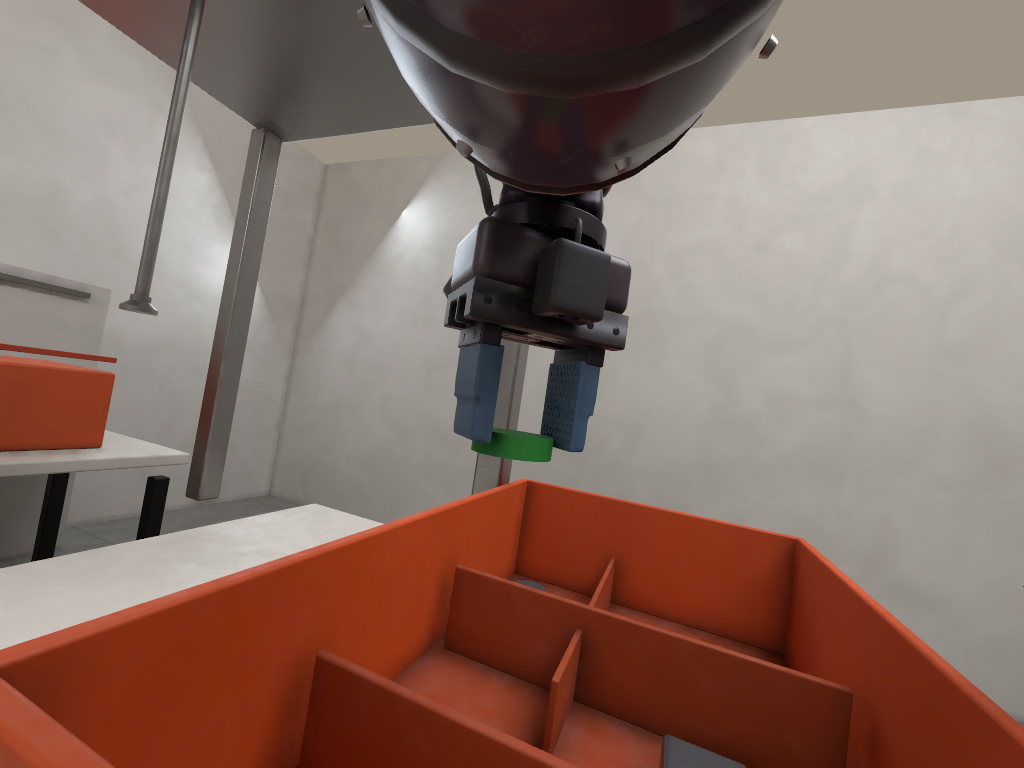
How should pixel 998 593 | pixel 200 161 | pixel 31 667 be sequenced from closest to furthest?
pixel 31 667 < pixel 998 593 < pixel 200 161

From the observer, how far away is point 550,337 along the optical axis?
0.237 metres

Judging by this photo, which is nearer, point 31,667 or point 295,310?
point 31,667

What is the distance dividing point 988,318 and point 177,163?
202.11 inches

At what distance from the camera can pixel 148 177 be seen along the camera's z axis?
2857mm

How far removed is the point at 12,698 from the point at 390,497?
3.509m

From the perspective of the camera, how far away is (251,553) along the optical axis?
86.8cm

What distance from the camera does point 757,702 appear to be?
18.61 inches

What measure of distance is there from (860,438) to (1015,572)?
2.921ft

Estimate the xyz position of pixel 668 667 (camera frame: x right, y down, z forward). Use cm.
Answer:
(18.8, 34.1, 50.8)

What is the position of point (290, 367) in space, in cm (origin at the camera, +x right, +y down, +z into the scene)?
(-212.8, -15.9, 405.9)

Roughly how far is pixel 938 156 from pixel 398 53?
3581 millimetres

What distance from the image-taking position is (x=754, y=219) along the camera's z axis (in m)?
2.726

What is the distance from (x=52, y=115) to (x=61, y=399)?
1.983 m

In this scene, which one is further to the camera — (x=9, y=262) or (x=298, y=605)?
(x=9, y=262)

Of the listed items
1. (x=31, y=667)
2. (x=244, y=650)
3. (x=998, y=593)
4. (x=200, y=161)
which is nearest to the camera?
(x=31, y=667)

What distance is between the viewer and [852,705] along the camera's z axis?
0.476 meters

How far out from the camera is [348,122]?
111.0 cm

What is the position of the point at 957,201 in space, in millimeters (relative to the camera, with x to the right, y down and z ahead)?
(2491, -1020, 2363)

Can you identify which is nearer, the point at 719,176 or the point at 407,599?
the point at 407,599

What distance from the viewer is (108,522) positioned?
284.7 centimetres

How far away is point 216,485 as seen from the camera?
3.842ft

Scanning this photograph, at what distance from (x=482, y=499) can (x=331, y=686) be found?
373mm
